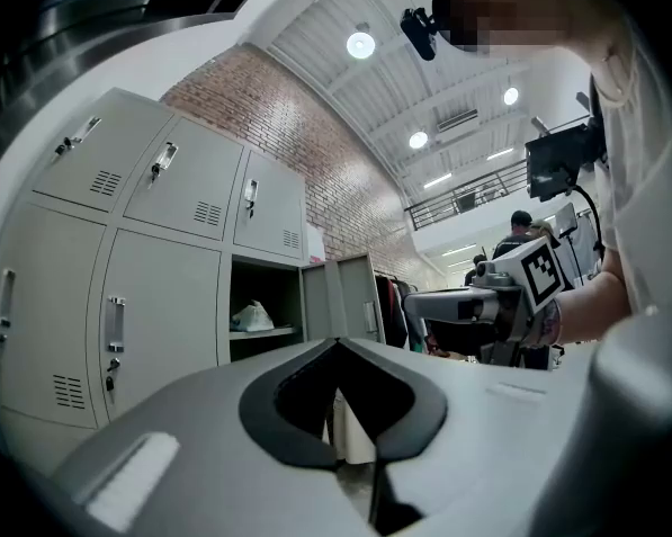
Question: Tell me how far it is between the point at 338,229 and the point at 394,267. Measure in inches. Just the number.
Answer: 56.7

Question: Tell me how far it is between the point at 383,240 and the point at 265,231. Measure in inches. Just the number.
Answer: 93.0

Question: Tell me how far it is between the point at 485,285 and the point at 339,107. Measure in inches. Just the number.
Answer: 172.7

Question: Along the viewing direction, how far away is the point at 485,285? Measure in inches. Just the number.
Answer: 6.8

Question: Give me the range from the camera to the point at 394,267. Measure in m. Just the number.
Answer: 2.721

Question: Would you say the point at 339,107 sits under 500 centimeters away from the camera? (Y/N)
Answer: Y

